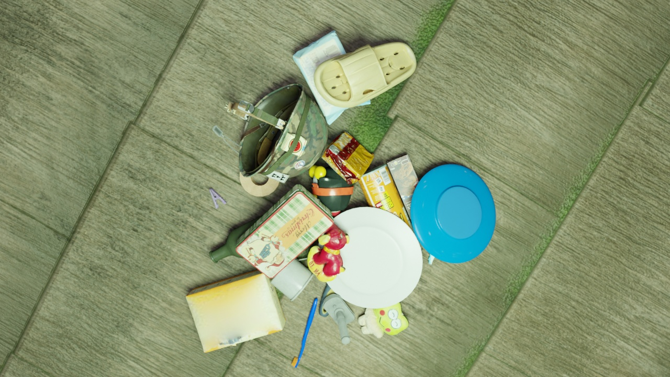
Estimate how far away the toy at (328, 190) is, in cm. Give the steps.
Endpoints: (310, 168), (347, 206)
True span ~ 12.1 cm
Span in pixels = sqrt((347 - 310)**2 + (206 - 168)**2) = 53 px
Focal length ~ 480 px
Distance = focal length * true span / span in pixels = 480 * 12.1 / 53 = 109.6 cm
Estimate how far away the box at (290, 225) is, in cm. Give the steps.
Endpoints: (250, 263), (318, 200)
True span ~ 20.2 cm
Span in pixels = sqrt((318 - 250)**2 + (263 - 200)**2) = 93 px
Distance = focal length * true span / span in pixels = 480 * 20.2 / 93 = 104.3 cm
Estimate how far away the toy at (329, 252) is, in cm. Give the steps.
Endpoints: (310, 271), (348, 236)
True span ~ 11.5 cm
Span in pixels = sqrt((348 - 310)**2 + (271 - 236)**2) = 52 px
Distance = focal length * true span / span in pixels = 480 * 11.5 / 52 = 106.2 cm
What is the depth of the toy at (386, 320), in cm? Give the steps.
Endpoints: (360, 328), (408, 320)
True span ~ 11.4 cm
Span in pixels = sqrt((408 - 360)**2 + (328 - 320)**2) = 49 px
Distance = focal length * true span / span in pixels = 480 * 11.4 / 49 = 111.7 cm
